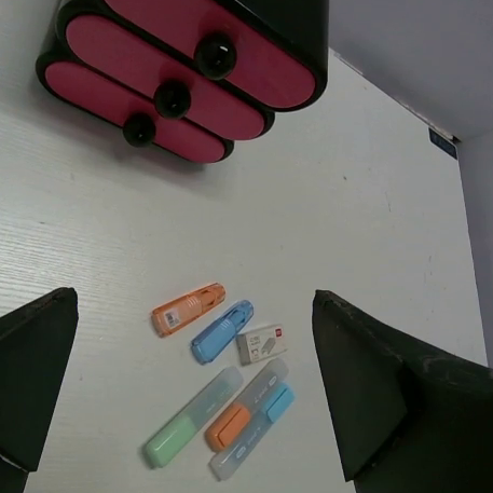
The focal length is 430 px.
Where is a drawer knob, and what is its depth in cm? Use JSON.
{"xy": [217, 53], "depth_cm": 28.8}
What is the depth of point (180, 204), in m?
0.44
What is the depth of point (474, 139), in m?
0.92
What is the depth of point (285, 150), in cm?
55.8
